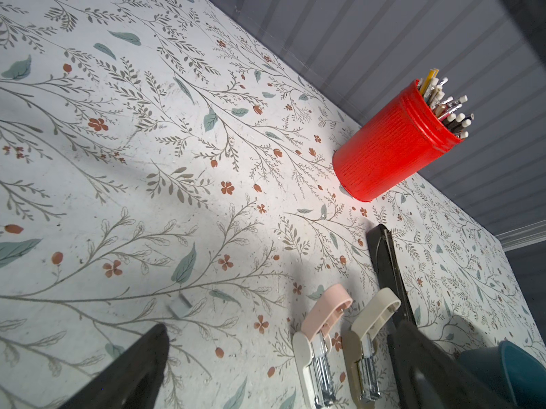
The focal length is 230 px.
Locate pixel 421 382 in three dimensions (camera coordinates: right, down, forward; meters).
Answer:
(0.051, 0.057, 0.077)

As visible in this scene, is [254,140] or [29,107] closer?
[29,107]

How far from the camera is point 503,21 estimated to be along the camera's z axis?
379 millimetres

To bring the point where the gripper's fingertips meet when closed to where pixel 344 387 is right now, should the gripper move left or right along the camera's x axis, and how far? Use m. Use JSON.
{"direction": "right", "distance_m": 0.069}

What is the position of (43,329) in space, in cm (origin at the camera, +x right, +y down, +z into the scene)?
(-14.0, 7.1, 14.6)

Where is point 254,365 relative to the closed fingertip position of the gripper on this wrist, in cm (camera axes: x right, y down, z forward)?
(-1.8, 7.7, 10.1)

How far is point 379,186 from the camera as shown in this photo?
14.03 inches

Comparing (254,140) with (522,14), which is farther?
(522,14)

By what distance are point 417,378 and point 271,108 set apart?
35.9 centimetres

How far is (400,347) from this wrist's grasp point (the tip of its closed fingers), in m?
0.048

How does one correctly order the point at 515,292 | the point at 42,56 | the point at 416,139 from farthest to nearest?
the point at 515,292
the point at 416,139
the point at 42,56

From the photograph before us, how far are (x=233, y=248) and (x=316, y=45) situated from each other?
0.443 metres

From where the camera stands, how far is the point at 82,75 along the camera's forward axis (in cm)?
23.2

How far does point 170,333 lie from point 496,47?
64.6 cm

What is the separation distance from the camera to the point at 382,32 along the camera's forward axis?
0.430 metres

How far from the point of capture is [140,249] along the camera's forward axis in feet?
0.627

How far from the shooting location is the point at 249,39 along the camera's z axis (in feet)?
1.418

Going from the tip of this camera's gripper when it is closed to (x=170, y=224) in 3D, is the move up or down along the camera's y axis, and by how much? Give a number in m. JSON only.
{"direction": "up", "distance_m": 0.034}

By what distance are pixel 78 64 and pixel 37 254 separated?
181mm

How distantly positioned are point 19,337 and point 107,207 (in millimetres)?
89

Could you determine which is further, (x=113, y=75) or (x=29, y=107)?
(x=113, y=75)

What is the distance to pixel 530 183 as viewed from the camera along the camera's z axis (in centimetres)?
57.8

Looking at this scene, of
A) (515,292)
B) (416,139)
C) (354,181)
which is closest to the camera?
(416,139)

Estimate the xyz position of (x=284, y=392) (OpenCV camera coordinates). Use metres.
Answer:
(0.011, 0.151, 0.198)

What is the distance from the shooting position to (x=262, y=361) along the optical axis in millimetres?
200

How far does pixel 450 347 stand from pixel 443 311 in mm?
52

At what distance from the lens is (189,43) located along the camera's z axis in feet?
1.104
